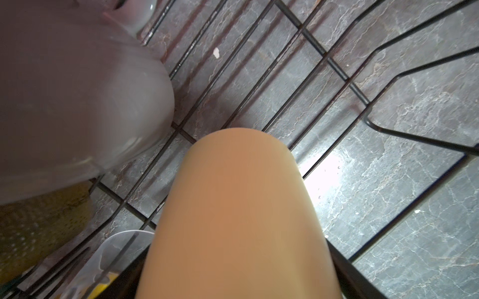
In the photo, the dish rack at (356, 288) is found to the right of the gripper.
The dish rack is at a depth of 6.1cm.
